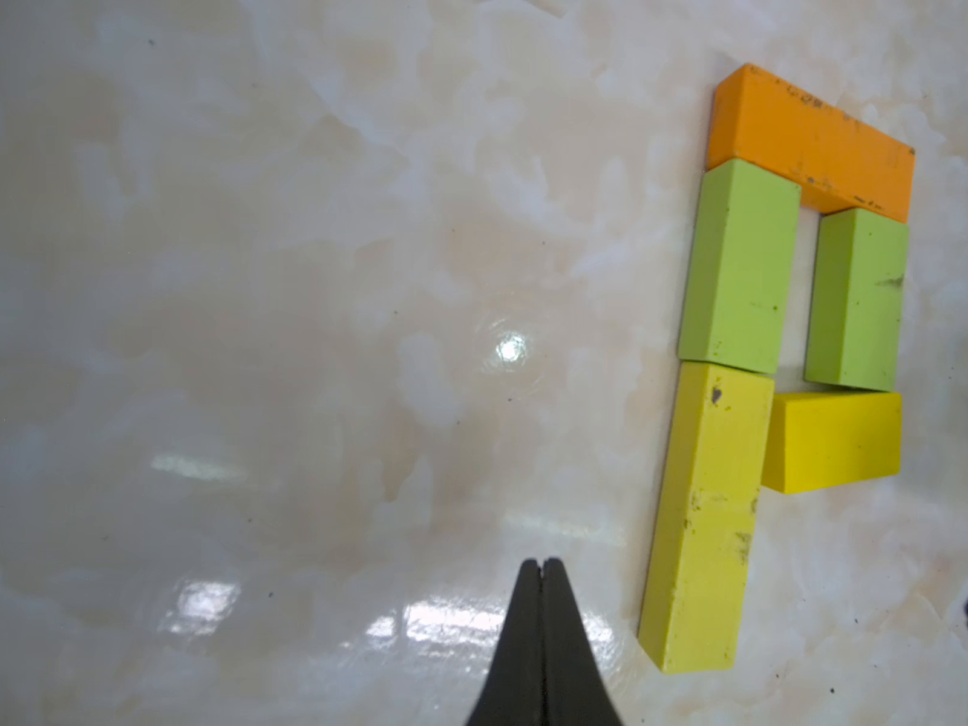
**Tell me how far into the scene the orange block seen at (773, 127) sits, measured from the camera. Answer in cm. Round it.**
The orange block seen at (773, 127) appears at a camera distance of 13 centimeters.

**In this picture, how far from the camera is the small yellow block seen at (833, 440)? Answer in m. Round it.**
The camera sees the small yellow block seen at (833, 440) at a depth of 0.14 meters.

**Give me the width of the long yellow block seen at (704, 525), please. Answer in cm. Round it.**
A grasp on the long yellow block seen at (704, 525) requires a jaw opening of about 3 centimeters.

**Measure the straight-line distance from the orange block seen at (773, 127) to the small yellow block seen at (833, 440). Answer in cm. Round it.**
From the orange block seen at (773, 127) to the small yellow block seen at (833, 440) it is 10 centimeters.

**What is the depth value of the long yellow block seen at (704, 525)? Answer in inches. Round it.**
Along the camera's viewing axis, the long yellow block seen at (704, 525) is 5 inches out.

